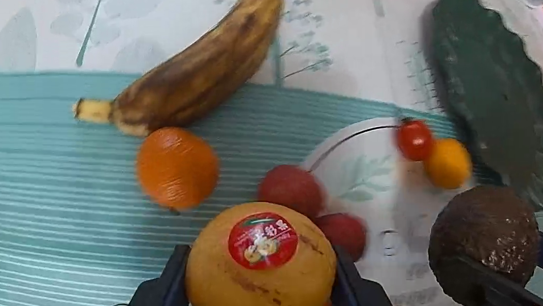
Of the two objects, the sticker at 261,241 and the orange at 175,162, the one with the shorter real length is the sticker.
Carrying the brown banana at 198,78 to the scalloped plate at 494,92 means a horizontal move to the right in the frame.
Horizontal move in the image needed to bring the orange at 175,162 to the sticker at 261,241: right.
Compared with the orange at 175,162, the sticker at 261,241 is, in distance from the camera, closer.
